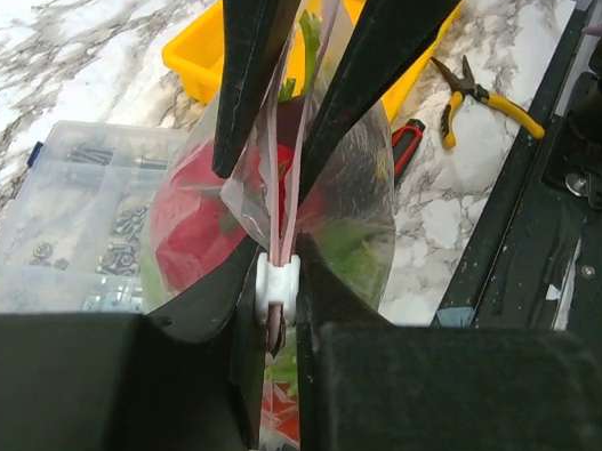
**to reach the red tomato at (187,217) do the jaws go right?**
No

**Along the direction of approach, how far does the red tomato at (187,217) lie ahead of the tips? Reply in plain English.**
2.0cm.

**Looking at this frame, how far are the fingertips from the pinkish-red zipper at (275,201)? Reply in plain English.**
Distance is 2.6cm.

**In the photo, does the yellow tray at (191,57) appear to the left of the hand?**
Yes

